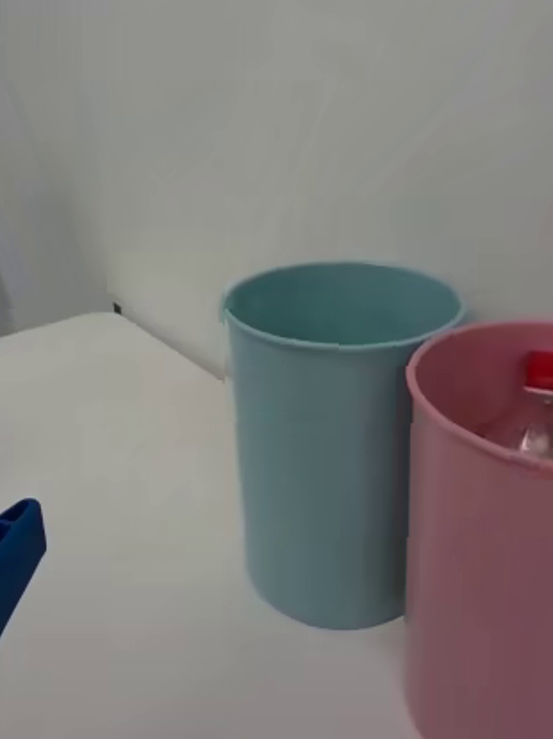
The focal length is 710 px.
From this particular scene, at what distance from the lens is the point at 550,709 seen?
360mm

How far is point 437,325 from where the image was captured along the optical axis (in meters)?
0.492

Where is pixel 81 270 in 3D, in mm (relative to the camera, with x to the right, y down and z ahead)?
(-314, -161, 1131)

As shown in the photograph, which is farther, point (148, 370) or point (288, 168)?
point (148, 370)

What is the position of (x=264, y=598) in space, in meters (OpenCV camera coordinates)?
(-0.008, 0.171, 0.540)

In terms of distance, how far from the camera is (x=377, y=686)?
0.468 metres

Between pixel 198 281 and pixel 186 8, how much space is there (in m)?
0.298

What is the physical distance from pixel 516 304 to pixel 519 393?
0.268 feet

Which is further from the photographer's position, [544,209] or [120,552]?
[120,552]

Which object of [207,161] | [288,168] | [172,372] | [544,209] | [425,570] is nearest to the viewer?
[425,570]

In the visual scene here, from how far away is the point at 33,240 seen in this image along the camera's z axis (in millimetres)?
1283

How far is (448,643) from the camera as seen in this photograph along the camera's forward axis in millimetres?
388

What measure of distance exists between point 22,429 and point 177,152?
13.80 inches

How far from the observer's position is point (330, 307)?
546 millimetres

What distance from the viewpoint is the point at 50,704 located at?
0.465 m

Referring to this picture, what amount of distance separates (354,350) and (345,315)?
144 mm

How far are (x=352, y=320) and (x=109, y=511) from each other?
0.927 ft

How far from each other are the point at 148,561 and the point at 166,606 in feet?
0.178

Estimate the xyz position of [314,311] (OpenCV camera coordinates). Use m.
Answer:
(0.030, -0.046, 0.546)

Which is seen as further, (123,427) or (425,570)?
(123,427)

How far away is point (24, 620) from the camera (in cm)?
53.0

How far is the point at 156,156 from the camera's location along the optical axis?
0.825 metres

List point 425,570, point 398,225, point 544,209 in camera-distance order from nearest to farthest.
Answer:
point 425,570 < point 544,209 < point 398,225
